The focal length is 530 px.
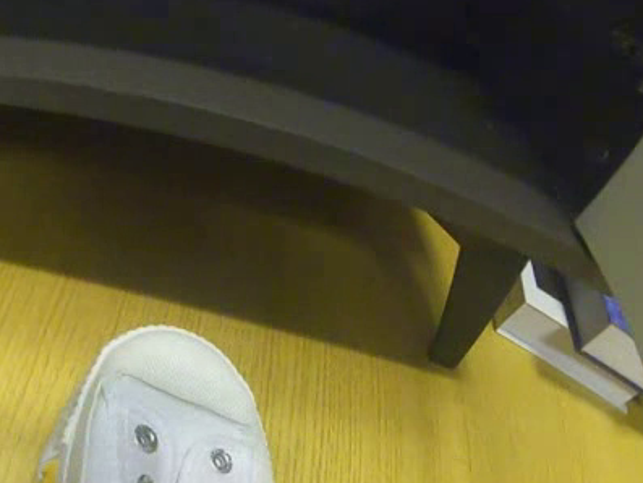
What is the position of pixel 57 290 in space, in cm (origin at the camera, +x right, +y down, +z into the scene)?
(-11.9, 2.4, 21.2)

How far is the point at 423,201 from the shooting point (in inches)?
7.55

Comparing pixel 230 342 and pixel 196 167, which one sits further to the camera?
pixel 196 167

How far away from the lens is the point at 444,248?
1.327 feet

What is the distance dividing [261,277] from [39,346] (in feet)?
0.419

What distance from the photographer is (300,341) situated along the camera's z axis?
0.840ft

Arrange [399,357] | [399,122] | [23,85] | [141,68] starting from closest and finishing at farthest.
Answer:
1. [23,85]
2. [141,68]
3. [399,122]
4. [399,357]

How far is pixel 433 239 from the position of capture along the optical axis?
40.6cm

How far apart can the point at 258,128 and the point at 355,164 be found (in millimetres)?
36

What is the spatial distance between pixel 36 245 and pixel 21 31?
0.398 ft

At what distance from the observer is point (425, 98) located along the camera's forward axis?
0.282 m

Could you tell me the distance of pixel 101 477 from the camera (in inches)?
4.64

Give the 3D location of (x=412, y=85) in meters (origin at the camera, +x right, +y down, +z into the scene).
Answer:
(0.061, -0.104, 0.294)

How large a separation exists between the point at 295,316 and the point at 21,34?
20.1 cm

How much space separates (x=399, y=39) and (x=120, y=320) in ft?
1.104

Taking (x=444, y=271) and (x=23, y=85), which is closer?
(x=23, y=85)

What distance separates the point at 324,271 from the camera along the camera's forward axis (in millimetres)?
309

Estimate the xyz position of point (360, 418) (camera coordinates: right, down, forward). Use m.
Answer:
(0.023, 0.092, 0.236)

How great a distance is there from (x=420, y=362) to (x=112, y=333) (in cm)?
17.2

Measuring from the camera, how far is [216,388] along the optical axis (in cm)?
16.8

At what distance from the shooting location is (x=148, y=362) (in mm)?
158

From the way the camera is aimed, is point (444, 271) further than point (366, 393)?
Yes

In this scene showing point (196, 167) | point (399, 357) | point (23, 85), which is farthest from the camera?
point (196, 167)
